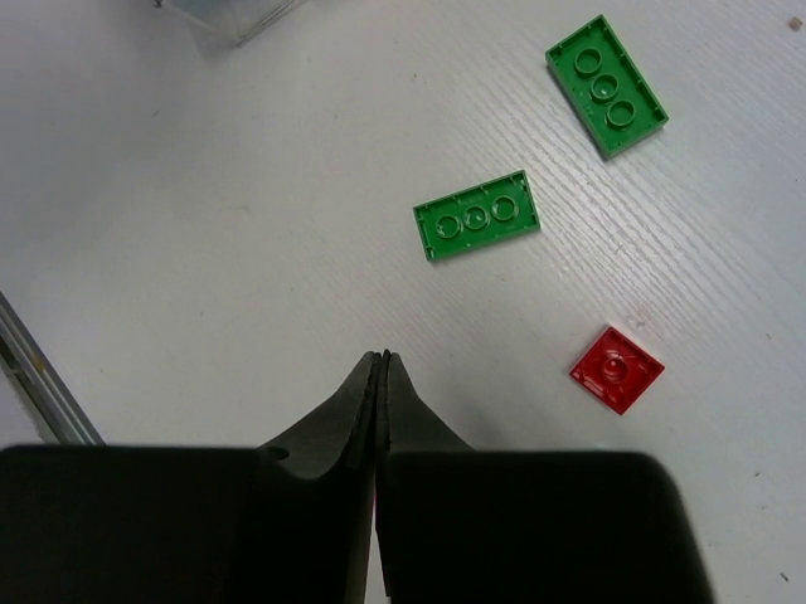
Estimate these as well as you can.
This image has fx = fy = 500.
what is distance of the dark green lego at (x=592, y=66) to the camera 25.1cm
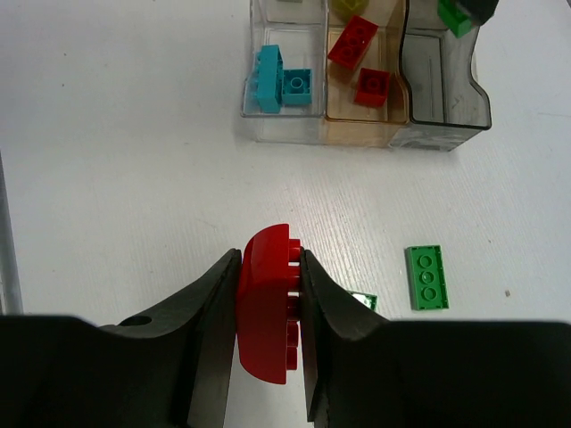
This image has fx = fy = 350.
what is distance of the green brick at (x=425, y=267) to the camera 35.1cm
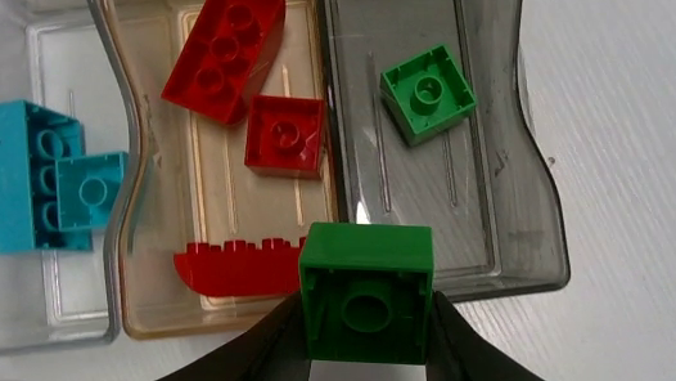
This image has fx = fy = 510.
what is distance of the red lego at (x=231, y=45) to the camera 22.2cm
